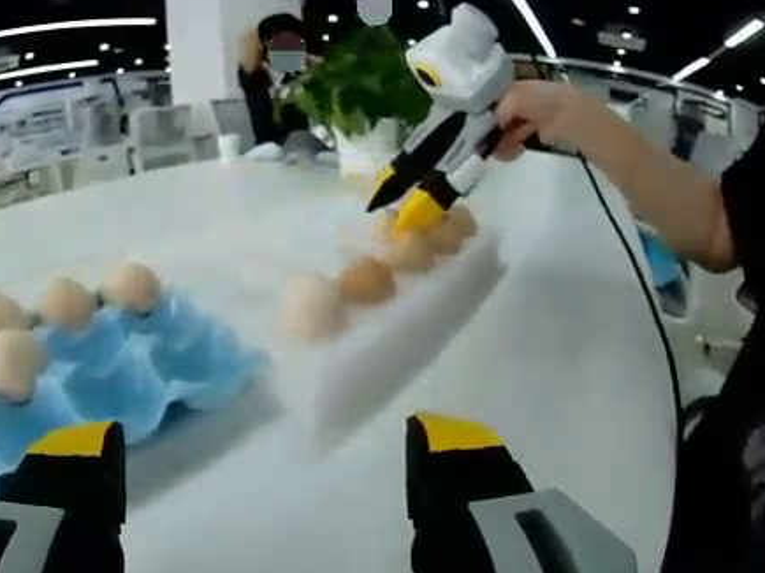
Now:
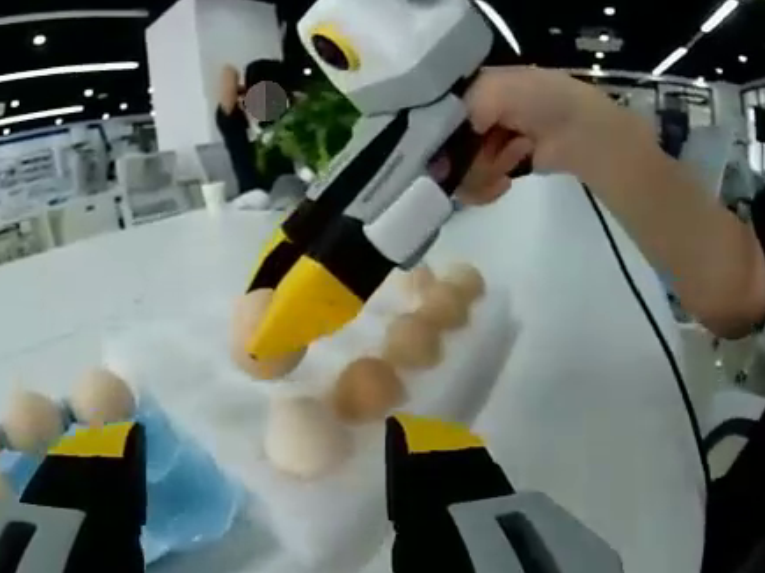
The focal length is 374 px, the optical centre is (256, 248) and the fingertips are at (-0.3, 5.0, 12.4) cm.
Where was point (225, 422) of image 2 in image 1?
[243, 303]
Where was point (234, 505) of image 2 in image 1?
[248, 369]
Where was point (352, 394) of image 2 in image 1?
[353, 283]
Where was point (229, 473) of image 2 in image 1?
[243, 343]
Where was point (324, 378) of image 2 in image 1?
[330, 269]
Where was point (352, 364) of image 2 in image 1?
[355, 260]
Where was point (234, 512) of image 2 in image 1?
[247, 375]
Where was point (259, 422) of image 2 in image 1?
[272, 302]
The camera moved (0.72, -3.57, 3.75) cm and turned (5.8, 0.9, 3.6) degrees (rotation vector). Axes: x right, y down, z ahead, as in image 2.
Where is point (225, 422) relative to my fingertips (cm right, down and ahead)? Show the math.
Match in image 1: (243, 303)
Lens distortion: too large to triangulate
Depth by eye ≈ 18.6 cm
Right of the camera ≈ -1.7 cm
Down from the camera ≈ 9.4 cm
From the fingertips = (right, down, depth) − fingertips = (-1.7, 9.4, 18.6) − (-0.3, 5.0, 12.4) = (-1.4, 4.4, 6.2) cm
Would the fingertips close on that exact spot? no
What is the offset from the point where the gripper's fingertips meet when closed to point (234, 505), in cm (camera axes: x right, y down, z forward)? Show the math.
Match in image 1: (248, 369)
Lens distortion: too large to triangulate
Depth by eye ≈ 13.4 cm
Right of the camera ≈ -1.0 cm
Down from the camera ≈ 11.1 cm
From the fingertips = (right, down, depth) − fingertips = (-1.0, 11.1, 13.4) − (-0.3, 5.0, 12.4) = (-0.7, 6.1, 1.0) cm
Would the fingertips close on that exact spot? no
